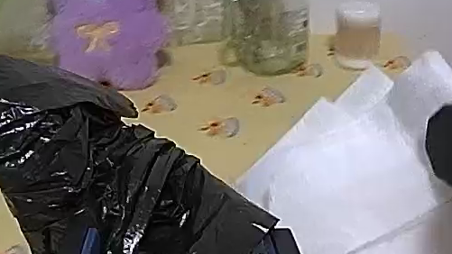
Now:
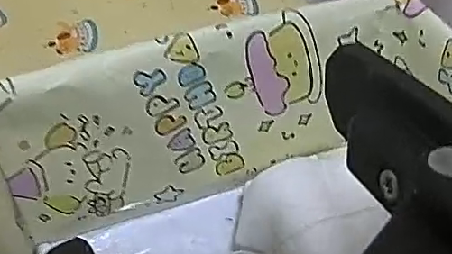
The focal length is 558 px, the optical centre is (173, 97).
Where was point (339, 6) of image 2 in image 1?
out of view
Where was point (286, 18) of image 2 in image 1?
out of view
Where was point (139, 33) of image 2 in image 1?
hidden
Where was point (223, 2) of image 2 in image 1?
out of view
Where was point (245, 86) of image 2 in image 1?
out of view
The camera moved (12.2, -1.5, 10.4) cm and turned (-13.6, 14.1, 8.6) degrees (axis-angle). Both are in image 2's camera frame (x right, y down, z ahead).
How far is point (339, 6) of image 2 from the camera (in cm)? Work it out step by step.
In image 1: out of view, so can't triangulate
Estimated depth ~ 21.2 cm
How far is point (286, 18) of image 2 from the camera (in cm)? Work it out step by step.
In image 1: out of view, so can't triangulate
Estimated depth ~ 20.7 cm
